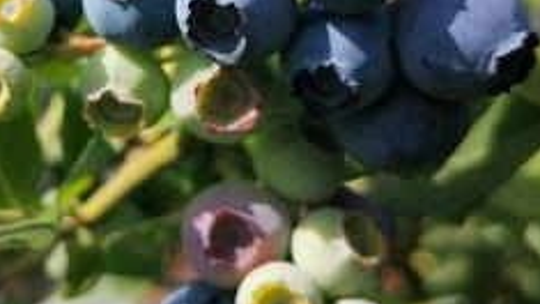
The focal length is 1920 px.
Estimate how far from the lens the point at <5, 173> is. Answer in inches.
9.6 in
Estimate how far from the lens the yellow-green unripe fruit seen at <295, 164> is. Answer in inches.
9.0 in
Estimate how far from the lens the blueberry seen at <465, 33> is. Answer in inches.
8.3 in
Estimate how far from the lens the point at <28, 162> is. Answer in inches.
9.7 in
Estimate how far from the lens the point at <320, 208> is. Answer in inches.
9.1 in
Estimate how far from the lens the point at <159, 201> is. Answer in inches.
10.2 in
